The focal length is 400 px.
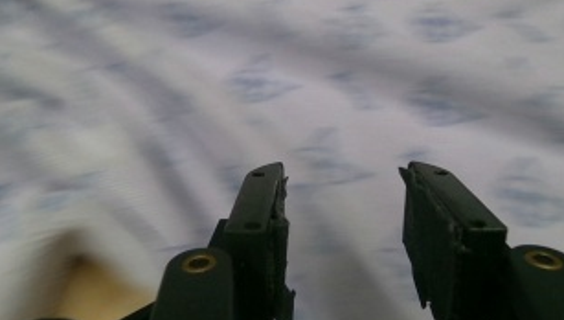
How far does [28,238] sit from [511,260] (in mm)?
174

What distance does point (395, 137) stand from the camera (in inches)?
7.11

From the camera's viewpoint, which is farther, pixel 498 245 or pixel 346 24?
pixel 346 24

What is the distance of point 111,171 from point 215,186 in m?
0.045

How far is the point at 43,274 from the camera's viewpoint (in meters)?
0.161

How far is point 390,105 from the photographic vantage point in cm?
18.8

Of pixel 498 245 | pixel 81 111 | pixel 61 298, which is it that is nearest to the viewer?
pixel 498 245

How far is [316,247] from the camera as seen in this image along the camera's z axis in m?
0.161

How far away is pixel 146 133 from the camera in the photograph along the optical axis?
18.7 cm

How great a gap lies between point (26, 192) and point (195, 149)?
7.3 cm

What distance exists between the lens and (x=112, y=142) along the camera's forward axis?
185 mm

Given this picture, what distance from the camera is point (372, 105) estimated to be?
0.189 m

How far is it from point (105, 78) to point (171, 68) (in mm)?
33

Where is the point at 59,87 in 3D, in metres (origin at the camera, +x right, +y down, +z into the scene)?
(-0.109, -0.036, 0.204)

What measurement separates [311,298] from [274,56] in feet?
0.391

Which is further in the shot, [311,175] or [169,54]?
[169,54]

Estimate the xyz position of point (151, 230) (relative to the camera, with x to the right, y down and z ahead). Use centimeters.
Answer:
(-5.2, 2.9, 16.4)

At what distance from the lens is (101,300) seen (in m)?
0.154

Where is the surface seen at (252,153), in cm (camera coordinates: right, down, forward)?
(-1.3, -0.3, 18.0)

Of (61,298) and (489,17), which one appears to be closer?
(61,298)

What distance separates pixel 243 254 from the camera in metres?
0.074

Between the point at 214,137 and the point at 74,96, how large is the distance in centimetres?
7.5

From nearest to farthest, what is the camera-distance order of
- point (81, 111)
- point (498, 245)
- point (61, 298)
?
point (498, 245), point (61, 298), point (81, 111)
